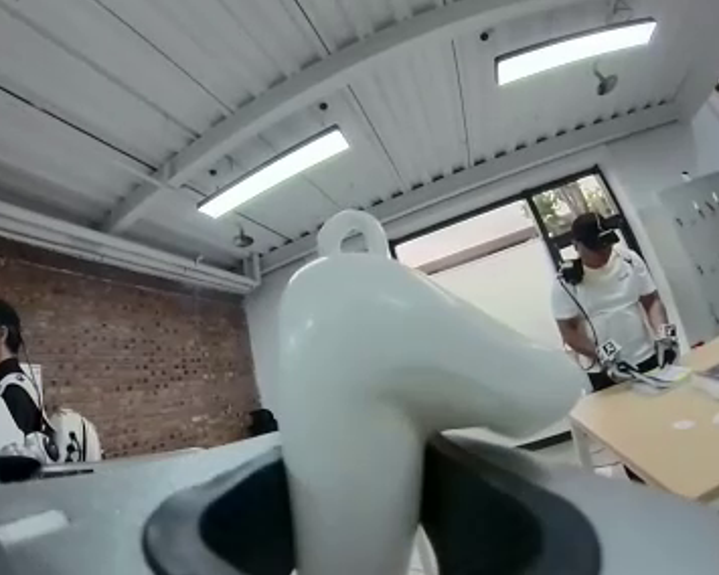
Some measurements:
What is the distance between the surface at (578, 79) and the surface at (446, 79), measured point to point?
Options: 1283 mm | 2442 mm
1283 mm
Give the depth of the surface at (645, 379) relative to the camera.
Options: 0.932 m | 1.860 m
0.932 m
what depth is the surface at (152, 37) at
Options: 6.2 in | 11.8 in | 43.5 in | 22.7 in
43.5 in
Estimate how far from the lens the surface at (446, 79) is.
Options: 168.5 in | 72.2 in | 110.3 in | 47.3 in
72.2 in
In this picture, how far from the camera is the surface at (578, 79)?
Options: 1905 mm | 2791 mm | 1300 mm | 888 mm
1905 mm
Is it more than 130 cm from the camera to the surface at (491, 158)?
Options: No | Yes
Yes
